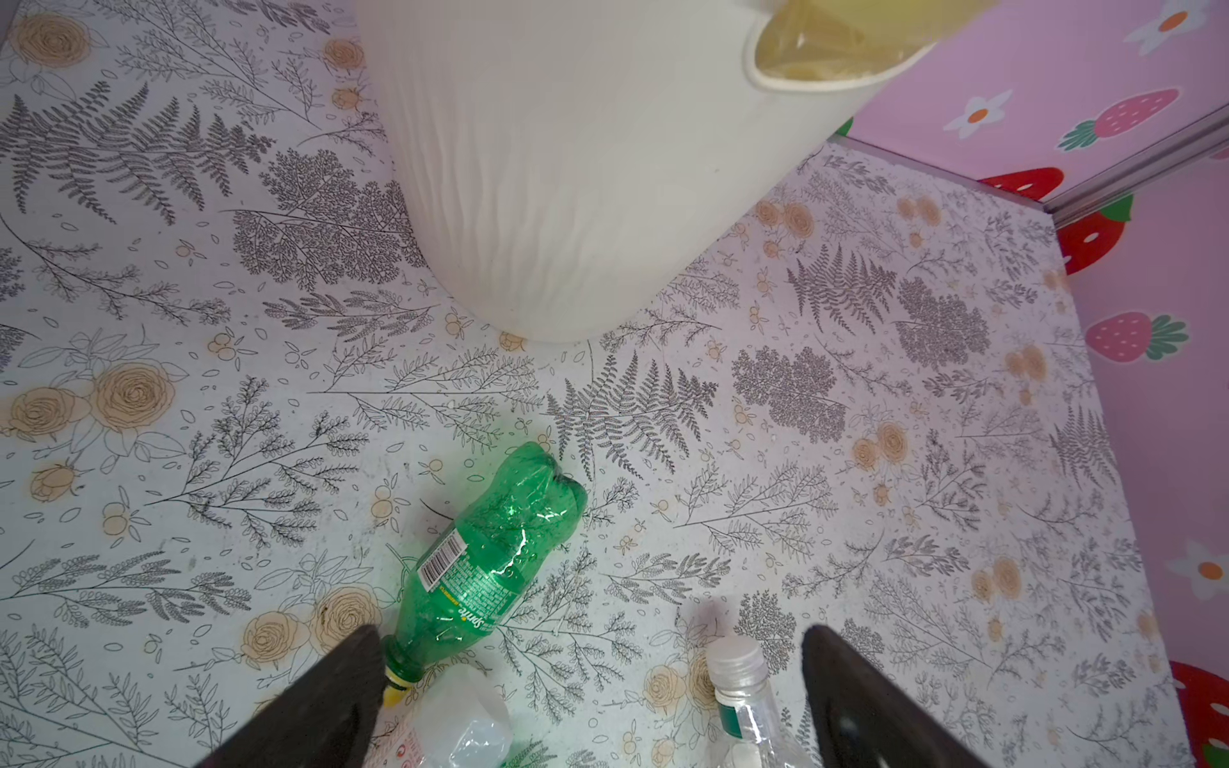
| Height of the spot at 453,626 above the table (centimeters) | 5.2 |
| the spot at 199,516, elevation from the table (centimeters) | 0.0 |
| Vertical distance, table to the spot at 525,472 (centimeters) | 6.5 |
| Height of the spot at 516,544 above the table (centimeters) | 6.3 |
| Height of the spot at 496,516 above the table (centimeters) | 6.1 |
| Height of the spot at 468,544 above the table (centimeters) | 5.9 |
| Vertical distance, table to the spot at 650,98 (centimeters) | 23.3 |
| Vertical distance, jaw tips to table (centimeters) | 22.8 |
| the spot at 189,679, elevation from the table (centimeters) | 0.0 |
